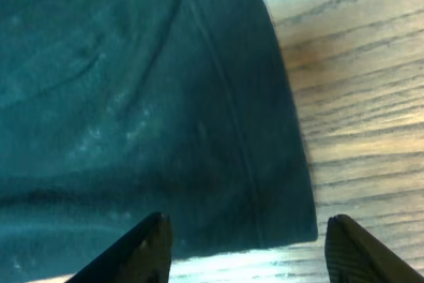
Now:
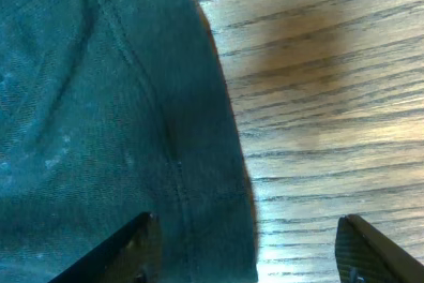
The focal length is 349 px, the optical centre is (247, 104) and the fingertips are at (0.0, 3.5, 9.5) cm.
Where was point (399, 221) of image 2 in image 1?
[390, 225]
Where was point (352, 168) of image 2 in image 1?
[346, 178]
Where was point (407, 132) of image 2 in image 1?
[391, 146]
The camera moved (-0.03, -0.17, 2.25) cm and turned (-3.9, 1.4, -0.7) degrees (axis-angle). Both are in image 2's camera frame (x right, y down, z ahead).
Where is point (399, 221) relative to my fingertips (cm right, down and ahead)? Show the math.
Match in image 1: (390, 225)
Lens distortion: small
With the camera's turn undone = (390, 225) rotated by (3.9, -1.4, 0.7) degrees = (376, 200)
Parallax in x = 376 − 399 = -23 px
Pixels from centre = 376 − 247 = 129 px
Depth = (focal length × move right − pixels from centre × move ahead) / parallax = (349 × (-0.03) − 129 × 2.25) / (-23) = (-10.47 − 290.25) / (-23) = -300.72 / (-23) = 13.1 cm
Right of the camera = (x − centre x) × depth / focal length = (399 − 247) × 13.1 / 349 = 5.7 cm
Down from the camera = (y − centre y) × depth / focal length = (221 − 104) × 13.1 / 349 = 4.4 cm
Offset = (right, down, depth) − fingertips = (5.7, 4.4, 13.1) − (0.0, 3.5, 9.5) = (5.7, 0.9, 3.6) cm
If I closed now, would that point be between the fingertips? no
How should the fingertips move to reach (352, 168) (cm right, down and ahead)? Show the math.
Match in image 1: (346, 178)
Lens distortion: small
With the camera's turn undone = (346, 178) rotated by (3.9, -1.4, 0.7) degrees = (335, 154)
Parallax in x = 335 − 352 = -17 px
Pixels from centre = 335 − 247 = 88 px
Depth = (focal length × move right − pixels from centre × move ahead) / parallax = (349 × (-0.03) − 88 × 2.25) / (-17) = (-10.47 − 198) / (-17) = -208.47 / (-17) = 12.3 cm
Right of the camera = (x − centre x) × depth / focal length = (352 − 247) × 12.3 / 349 = 3.7 cm
Down from the camera = (y − centre y) × depth / focal length = (168 − 104) × 12.3 / 349 = 2.3 cm
Offset = (right, down, depth) − fingertips = (3.7, 2.3, 12.3) − (0.0, 3.5, 9.5) = (3.7, -1.2, 2.8) cm
If I closed now, would that point be between the fingertips? no
